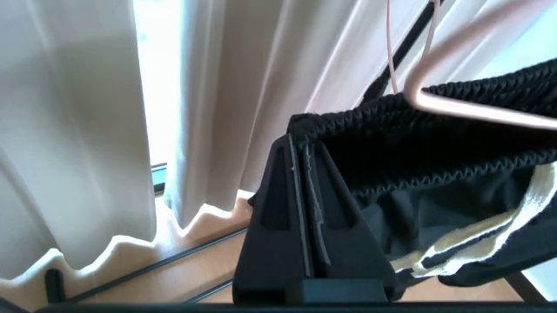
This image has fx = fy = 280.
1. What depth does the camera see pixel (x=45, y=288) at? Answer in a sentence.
The range from the camera to pixel (x=45, y=288) is 0.880 m.
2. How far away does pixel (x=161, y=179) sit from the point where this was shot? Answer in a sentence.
The camera's distance to pixel (x=161, y=179) comes out to 1.162 m.
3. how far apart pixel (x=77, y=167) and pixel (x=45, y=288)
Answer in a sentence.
The real-world distance between pixel (x=77, y=167) and pixel (x=45, y=288) is approximately 0.523 m.
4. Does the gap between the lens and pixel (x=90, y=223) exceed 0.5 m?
Yes
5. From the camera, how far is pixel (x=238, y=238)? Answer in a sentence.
As far as I can tell, pixel (x=238, y=238) is 1.167 m from the camera.
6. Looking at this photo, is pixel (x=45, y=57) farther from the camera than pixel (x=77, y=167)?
No
